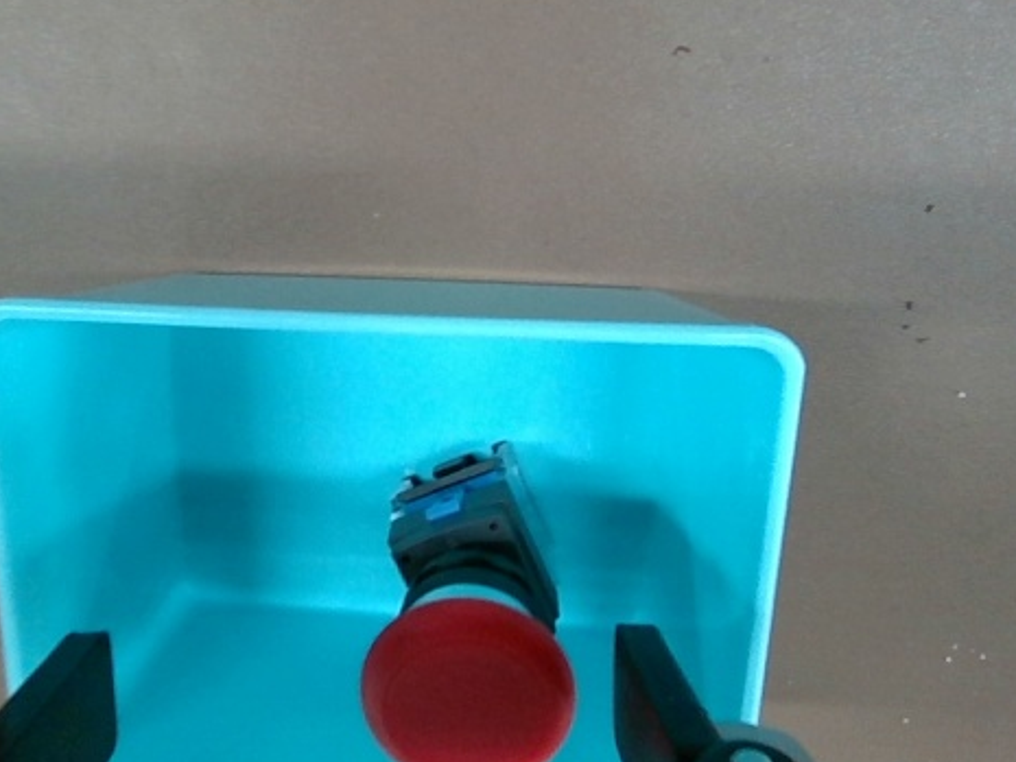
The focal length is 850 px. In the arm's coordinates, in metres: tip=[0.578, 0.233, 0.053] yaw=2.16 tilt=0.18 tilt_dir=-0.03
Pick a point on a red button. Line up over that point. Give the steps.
Red button: at (466, 677)
Spot straight below the gripper: (368, 648)
Gap right in the image ≈ 0.020 m
Gap up in the image ≈ 0.007 m, after correcting for the viewing angle (in raw pixels, the point is below the landing spot)
Image right, in the arm's axes = (cos(yaw), sin(yaw)) = (cos(2.16), sin(2.16)) = (-0.556, 0.831)
Image up, in the arm's axes = (-sin(yaw), cos(yaw)) = (-0.831, -0.556)
Move = gap right × image right + gap up × image up = 0.020 × (-0.556, 0.831) + 0.007 × (-0.831, -0.556) = (-0.017, 0.013) m
New position = tip + move = (0.578, 0.233) + (-0.017, 0.013) = (0.561, 0.246) m
Distance to move = √((-0.017)² + 0.013²) = 0.021 m
Lined up already (within 0.02 m)? 0.021 ≥ 0.02, so no
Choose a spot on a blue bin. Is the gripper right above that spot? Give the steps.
Blue bin: at (199, 439)
Spot straight below the gripper: (368, 648)
Gap right in the image ≈ -0.055 m
Gap up in the image ≈ 0.019 m
Image right, in the arm's axes = (cos(yaw), sin(yaw)) = (cos(2.16), sin(2.16)) = (-0.556, 0.831)
Image up, in the arm's axes = (-sin(yaw), cos(yaw)) = (-0.831, -0.556)
Move = gap right × image right + gap up × image up = -0.055 × (-0.556, 0.831) + 0.019 × (-0.831, -0.556) = (0.015, -0.056) m
New position = tip + move = (0.578, 0.233) + (0.015, -0.056) = (0.593, 0.177) m
Distance to move = √(0.015² + (-0.056)²) = 0.058 m
Lined up (within 0.02 m)? 0.058 ≥ 0.02, so no
